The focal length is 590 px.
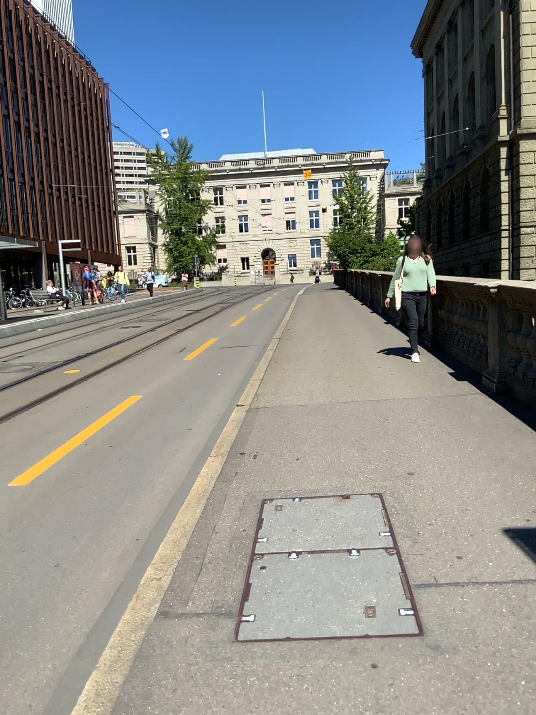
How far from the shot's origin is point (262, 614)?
2.42 meters

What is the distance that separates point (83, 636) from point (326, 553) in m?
1.15

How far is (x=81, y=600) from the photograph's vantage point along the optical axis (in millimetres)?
2824

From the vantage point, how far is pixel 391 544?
115 inches

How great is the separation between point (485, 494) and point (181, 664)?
2058 millimetres

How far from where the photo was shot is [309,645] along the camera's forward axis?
220 centimetres

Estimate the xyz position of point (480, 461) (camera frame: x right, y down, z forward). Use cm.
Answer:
(143, 72, 404)

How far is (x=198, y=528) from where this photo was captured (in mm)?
3398

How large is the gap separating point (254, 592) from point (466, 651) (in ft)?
3.00

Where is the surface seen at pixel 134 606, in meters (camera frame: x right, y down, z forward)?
(-0.59, 1.09, 2.59)

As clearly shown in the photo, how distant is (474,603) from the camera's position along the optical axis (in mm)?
2369

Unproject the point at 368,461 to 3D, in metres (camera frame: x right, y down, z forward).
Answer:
(0.70, 0.74, 4.17)

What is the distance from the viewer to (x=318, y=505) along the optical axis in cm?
345

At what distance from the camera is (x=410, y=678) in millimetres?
1985

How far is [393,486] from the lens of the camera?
3.67 meters
